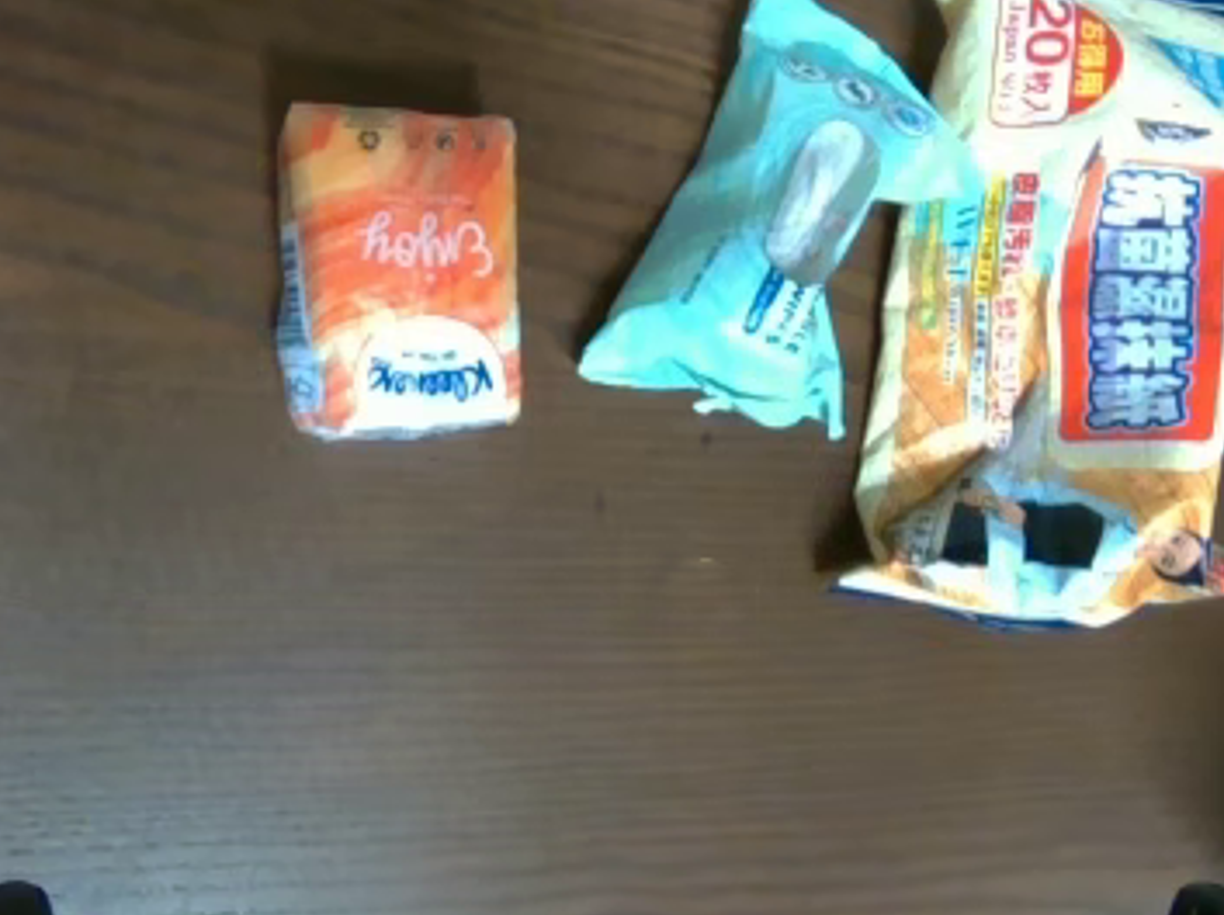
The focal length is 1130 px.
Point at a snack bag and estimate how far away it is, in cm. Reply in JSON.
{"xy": [1118, 77], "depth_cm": 30.9}
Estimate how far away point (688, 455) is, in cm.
32.7
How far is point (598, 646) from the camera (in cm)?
31.8
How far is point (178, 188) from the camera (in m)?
0.268
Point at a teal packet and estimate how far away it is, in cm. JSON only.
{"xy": [833, 140], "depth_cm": 29.2}
